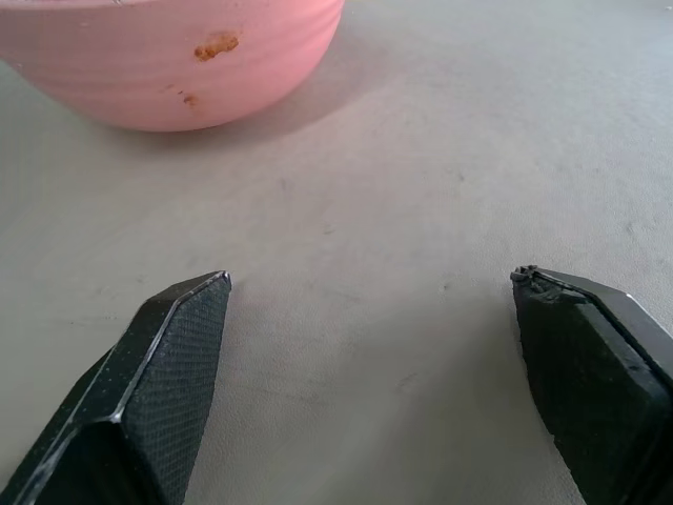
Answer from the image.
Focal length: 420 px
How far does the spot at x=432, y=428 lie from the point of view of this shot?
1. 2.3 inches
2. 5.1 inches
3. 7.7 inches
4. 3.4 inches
4

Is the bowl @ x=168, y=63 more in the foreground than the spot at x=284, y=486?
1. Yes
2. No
2

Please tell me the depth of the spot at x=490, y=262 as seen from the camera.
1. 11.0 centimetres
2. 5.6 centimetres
1

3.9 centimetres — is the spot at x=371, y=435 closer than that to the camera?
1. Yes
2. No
2

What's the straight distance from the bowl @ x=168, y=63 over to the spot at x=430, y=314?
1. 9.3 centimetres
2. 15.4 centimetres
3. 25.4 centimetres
1

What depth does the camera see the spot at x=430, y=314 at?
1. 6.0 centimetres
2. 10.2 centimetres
2

